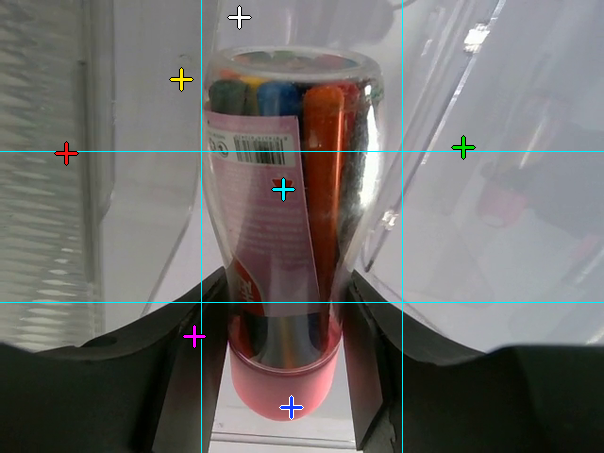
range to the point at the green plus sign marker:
28.0 centimetres.
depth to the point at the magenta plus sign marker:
9.4 centimetres.
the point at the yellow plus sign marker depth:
21.9 centimetres.
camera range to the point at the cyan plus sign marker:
8.2 centimetres.
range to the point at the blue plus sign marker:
12.3 centimetres.
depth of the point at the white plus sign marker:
21.5 centimetres.
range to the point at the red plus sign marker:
20.5 centimetres.
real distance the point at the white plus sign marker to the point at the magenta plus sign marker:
19.5 centimetres.
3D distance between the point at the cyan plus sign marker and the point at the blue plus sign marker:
8.0 centimetres.
